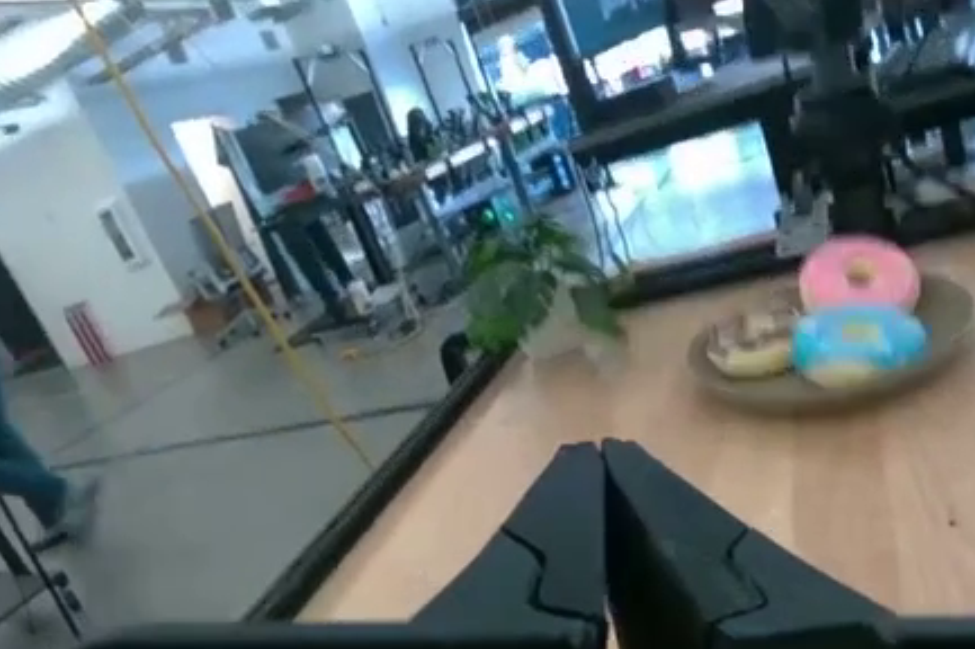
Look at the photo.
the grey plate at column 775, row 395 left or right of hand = right
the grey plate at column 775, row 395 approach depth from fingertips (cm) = 33.4
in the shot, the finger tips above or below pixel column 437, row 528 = above
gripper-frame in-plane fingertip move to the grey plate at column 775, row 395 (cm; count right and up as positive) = 15.2, -14.5
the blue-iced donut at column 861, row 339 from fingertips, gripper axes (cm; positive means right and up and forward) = 20.6, -10.9, 34.3
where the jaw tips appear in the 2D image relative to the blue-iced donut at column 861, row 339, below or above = below
